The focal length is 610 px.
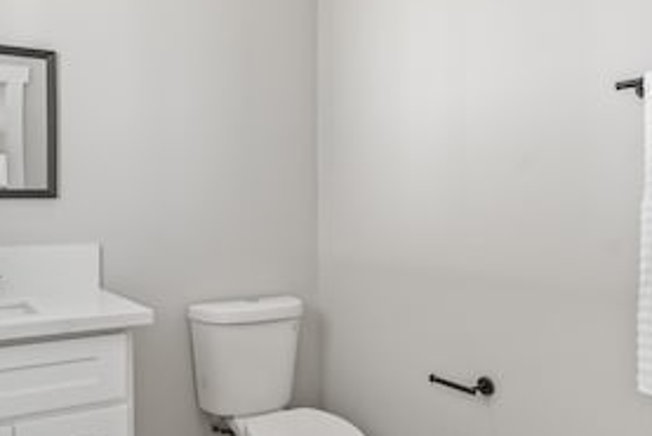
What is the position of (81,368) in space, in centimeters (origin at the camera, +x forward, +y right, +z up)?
(154, -65, -40)

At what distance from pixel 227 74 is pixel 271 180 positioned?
1.48 ft

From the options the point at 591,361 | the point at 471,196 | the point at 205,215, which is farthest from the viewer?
the point at 205,215

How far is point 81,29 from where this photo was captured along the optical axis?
2.01 m

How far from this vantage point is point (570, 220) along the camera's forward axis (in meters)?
1.62

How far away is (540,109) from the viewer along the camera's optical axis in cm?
170

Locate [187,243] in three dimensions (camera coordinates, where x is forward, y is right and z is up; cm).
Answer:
(222, -53, -10)

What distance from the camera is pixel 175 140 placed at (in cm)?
220

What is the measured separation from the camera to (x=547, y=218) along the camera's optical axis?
5.49 feet

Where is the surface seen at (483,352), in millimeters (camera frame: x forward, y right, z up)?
(1850, 447, -394)

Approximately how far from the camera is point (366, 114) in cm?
230

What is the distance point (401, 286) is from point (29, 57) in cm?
147

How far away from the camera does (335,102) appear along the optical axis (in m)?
2.45

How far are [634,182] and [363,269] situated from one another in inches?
41.0

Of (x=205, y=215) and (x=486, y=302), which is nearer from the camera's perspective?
(x=486, y=302)

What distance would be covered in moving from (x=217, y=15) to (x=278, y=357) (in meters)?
1.31

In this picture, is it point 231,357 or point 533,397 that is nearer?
point 533,397

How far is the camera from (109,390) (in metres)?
1.58

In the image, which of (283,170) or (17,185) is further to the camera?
(283,170)

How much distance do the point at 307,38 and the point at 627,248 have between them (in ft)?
4.99

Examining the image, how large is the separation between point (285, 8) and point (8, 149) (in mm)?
1226

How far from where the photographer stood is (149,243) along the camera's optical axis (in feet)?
7.02

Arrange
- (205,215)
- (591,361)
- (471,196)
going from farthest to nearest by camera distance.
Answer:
(205,215)
(471,196)
(591,361)
